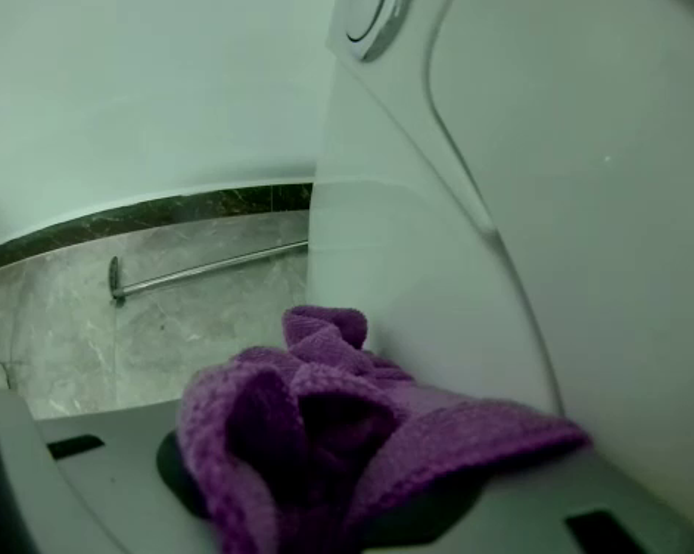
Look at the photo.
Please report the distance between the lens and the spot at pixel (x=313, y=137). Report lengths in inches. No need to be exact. I'd estimate 16in.
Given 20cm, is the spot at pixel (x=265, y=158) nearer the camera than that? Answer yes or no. No.
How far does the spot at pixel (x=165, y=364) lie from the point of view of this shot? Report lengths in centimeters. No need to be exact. About 35cm.
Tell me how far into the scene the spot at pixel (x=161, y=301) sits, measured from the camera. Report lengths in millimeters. Close to 392mm.
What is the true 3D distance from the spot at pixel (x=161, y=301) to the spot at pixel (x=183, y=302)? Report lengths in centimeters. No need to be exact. I get 5cm.
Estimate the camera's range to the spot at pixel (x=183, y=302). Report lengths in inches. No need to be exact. Its depth is about 16in.
